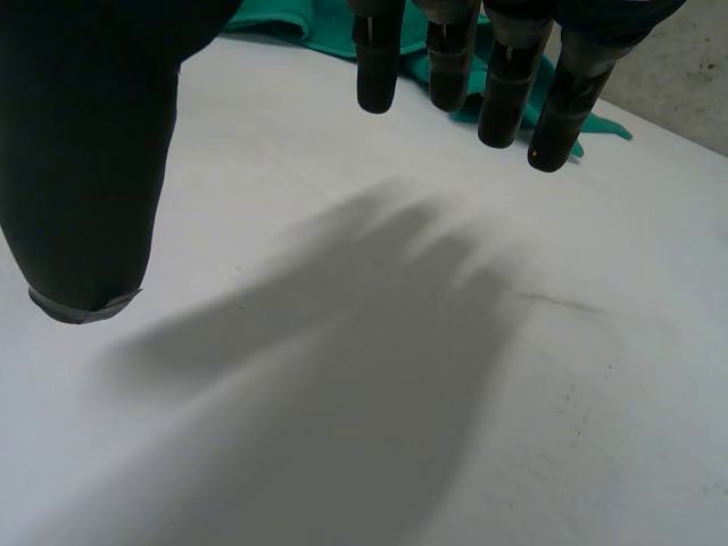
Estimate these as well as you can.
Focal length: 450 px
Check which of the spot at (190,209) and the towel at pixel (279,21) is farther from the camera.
the towel at pixel (279,21)
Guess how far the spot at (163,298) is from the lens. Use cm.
14.4 centimeters
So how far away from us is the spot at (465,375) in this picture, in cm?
15.2 centimeters
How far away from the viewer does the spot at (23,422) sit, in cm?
10.7 centimeters
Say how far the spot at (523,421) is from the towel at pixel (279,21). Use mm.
367 millimeters
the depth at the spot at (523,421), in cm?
14.4 centimeters
